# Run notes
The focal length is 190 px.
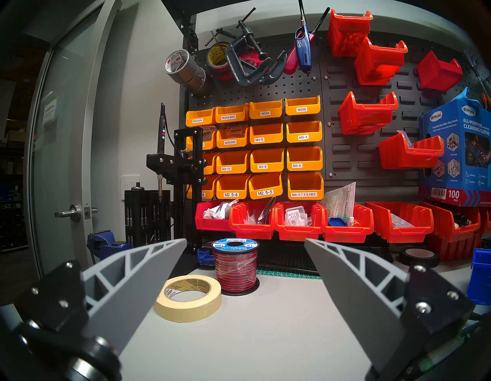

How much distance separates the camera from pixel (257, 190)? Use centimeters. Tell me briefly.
51.3 cm.
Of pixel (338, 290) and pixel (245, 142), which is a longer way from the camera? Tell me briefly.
Pixel (245, 142), I'd say.
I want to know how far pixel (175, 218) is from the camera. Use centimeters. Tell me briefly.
About 52.3 cm.
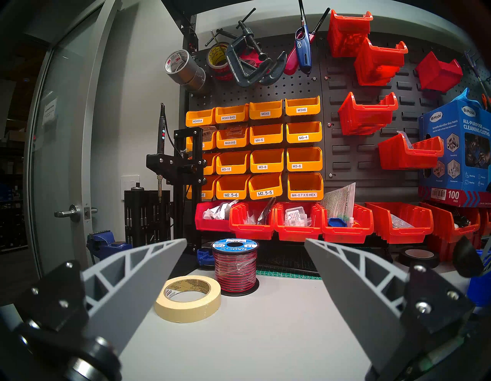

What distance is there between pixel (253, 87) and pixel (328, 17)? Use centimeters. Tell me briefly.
Around 48.4 cm, point to point.
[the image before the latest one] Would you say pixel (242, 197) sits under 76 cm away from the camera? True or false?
true
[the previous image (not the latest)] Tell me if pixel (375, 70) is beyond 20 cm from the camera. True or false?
true
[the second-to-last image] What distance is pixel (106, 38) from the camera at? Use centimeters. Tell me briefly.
Estimated at 78.1 cm.
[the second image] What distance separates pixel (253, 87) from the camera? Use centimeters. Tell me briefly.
That's 59.5 cm.
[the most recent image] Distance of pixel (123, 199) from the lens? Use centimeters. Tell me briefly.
I'd say 88.5 cm.
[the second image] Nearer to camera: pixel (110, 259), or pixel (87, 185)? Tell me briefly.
Pixel (110, 259) is in front.
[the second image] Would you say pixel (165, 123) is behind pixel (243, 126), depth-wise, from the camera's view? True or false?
false
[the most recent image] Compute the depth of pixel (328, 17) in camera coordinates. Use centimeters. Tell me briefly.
It's about 62.0 cm away.
